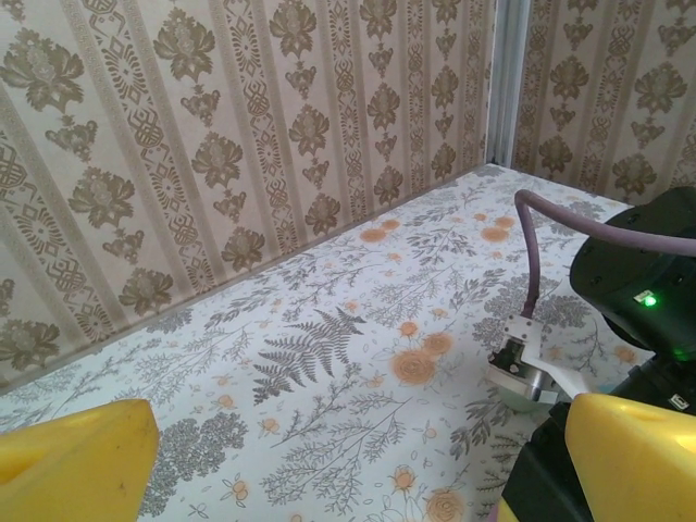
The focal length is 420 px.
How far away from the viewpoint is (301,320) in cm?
51.4

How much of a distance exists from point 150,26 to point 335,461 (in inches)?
18.60

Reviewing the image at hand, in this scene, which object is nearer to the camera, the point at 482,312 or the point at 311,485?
the point at 311,485

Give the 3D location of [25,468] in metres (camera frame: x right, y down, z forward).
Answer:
(-0.055, 0.035, 0.070)

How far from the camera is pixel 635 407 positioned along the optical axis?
0.089 meters

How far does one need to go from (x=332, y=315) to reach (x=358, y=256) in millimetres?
129

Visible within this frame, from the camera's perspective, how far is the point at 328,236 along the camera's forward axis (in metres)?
0.691

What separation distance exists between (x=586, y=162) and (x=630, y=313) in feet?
2.160

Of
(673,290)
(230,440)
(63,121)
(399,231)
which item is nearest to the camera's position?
(673,290)

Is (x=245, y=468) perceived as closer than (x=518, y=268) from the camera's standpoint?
Yes

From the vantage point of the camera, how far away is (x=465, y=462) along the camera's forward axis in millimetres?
351

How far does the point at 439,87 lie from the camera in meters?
0.731

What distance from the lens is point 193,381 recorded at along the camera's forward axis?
452mm

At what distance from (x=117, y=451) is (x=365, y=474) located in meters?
0.306

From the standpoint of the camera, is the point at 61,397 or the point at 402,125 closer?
the point at 61,397

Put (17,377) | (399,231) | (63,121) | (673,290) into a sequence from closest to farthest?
(673,290) < (63,121) < (17,377) < (399,231)

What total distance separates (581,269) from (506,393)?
196 millimetres

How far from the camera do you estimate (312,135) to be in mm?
617

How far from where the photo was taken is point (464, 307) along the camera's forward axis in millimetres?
507

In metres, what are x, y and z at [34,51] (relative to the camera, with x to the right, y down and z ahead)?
(-0.301, -0.199, 0.397)

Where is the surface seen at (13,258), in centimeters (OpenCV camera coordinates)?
(-36.6, -0.4, 45.3)

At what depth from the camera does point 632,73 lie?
2.100 ft

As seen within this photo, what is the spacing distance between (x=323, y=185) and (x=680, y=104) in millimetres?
535
